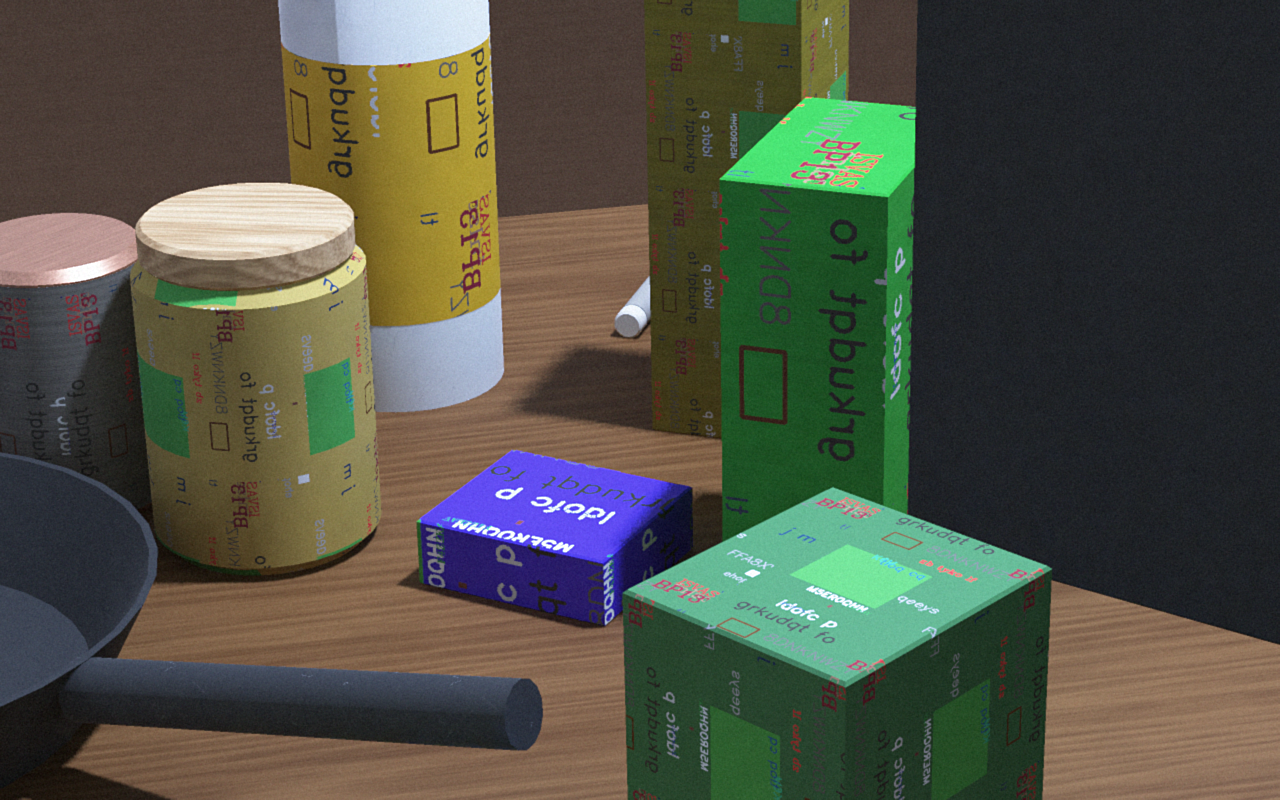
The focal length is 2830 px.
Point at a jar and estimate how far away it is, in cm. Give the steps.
Location: (256, 377)
Edge pixels: (242, 183), (268, 574)
Size in the image = √((268 - 242)² + (574 - 183)²) = 392 px
True size ≈ 15.1 cm
Distance = focal length × true size / size in the image = 2830 × 15.1 / 392 = 109.0 cm
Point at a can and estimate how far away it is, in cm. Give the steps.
Location: (72, 349)
Edge pixels: (60, 213), (75, 471)
Size in the image = √((75 - 60)² + (471 - 213)²) = 258 px
True size ≈ 10.5 cm
Distance = focal length × true size / size in the image = 2830 × 10.5 / 258 = 115.2 cm
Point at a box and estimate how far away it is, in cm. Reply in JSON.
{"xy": [817, 311], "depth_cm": 98.9}
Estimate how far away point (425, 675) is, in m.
0.863
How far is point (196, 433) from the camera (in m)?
1.054
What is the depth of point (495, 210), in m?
1.224
